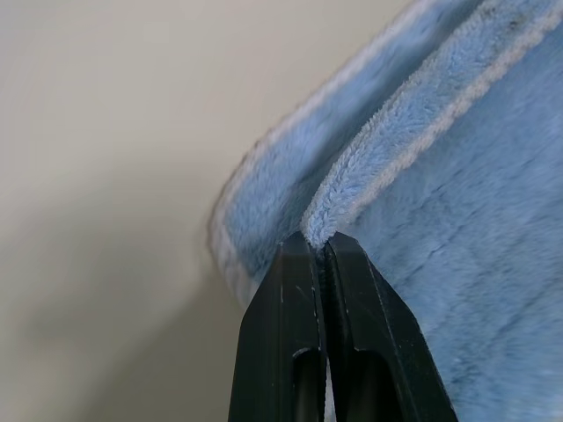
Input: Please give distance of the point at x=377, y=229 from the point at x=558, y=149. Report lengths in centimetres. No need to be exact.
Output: roughly 7 centimetres
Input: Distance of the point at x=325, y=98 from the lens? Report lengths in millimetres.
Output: About 113 millimetres from the camera.
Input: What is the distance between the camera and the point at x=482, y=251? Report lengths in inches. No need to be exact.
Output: Roughly 4 inches.
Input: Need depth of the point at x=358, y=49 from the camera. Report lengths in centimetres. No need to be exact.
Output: 12 centimetres from the camera.
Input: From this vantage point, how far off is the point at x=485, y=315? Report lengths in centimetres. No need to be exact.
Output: 10 centimetres, roughly.
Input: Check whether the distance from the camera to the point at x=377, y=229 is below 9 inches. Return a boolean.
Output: true
